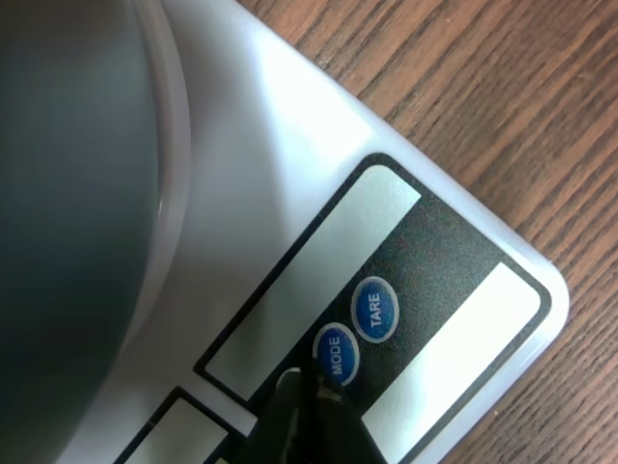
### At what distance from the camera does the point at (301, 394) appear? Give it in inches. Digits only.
3.3

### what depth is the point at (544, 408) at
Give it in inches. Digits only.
4.7

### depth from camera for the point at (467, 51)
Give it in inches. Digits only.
4.6

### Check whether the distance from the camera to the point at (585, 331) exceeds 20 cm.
No

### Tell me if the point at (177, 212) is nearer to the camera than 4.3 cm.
No

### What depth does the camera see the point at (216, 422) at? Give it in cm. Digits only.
11.1

